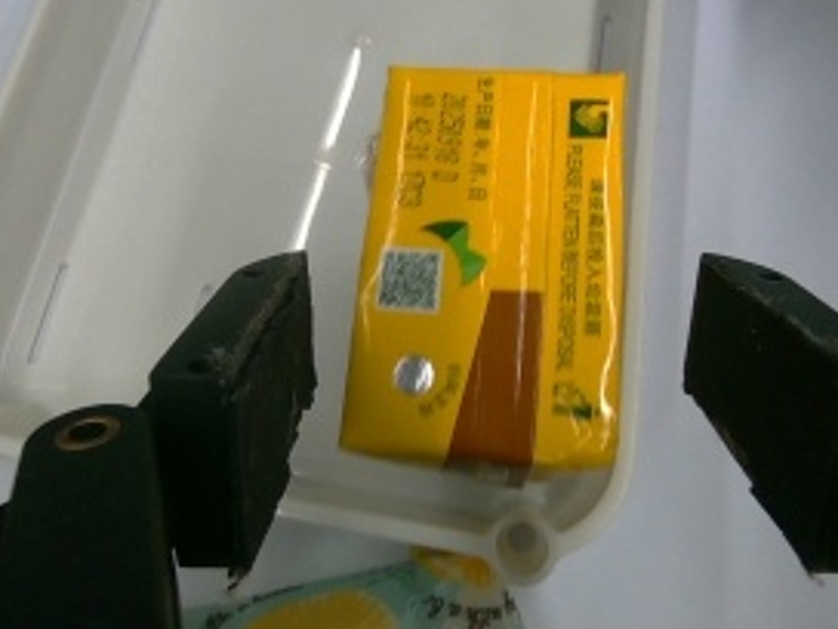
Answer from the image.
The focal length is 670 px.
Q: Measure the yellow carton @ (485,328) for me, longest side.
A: 62 mm
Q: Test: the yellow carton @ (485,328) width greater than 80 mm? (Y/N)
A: N
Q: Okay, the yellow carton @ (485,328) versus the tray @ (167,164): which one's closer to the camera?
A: the yellow carton
